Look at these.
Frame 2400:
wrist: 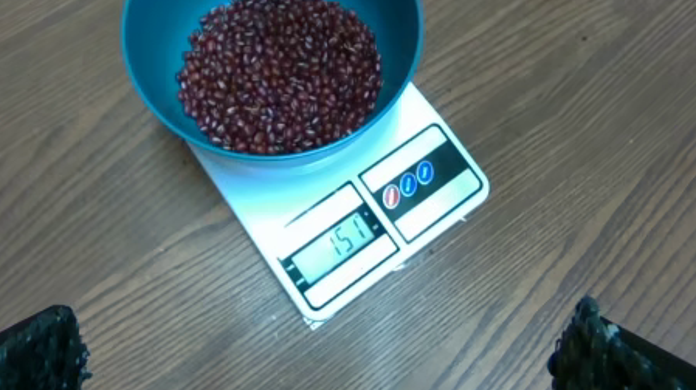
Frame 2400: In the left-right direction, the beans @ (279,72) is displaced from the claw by 0.031m left.
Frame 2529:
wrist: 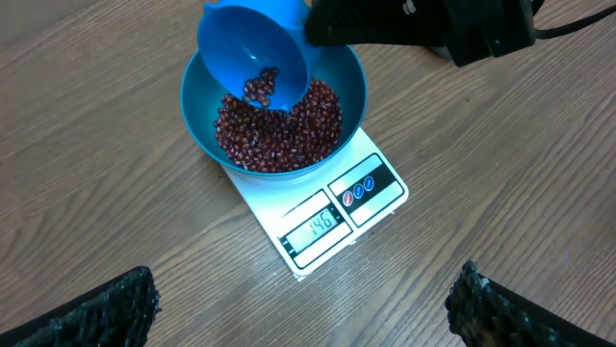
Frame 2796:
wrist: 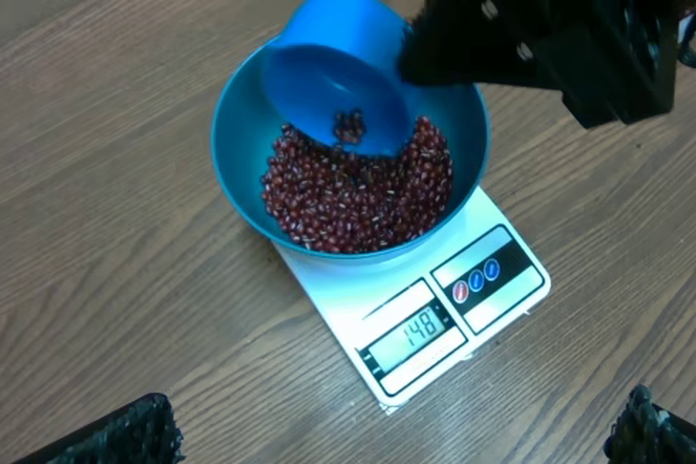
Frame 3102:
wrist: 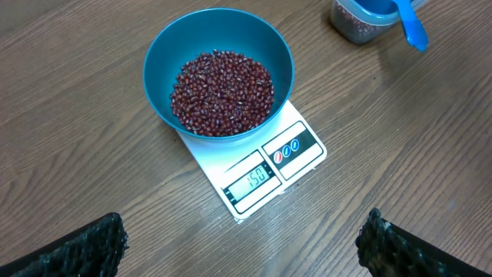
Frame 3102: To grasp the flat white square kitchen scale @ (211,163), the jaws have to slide left.
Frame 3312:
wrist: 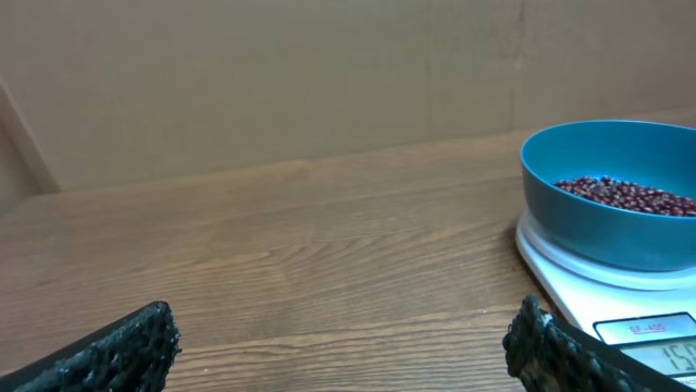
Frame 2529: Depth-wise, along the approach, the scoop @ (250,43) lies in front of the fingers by 0.176m.
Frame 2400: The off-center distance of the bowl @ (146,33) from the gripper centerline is 0.106m left.
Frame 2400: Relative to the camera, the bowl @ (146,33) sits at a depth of 0.293m.
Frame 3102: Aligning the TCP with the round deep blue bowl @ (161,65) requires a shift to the left.
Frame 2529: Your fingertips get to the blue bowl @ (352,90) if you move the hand 0.043m right, 0.011m up and 0.245m forward.
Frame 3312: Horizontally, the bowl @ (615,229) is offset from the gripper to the right.
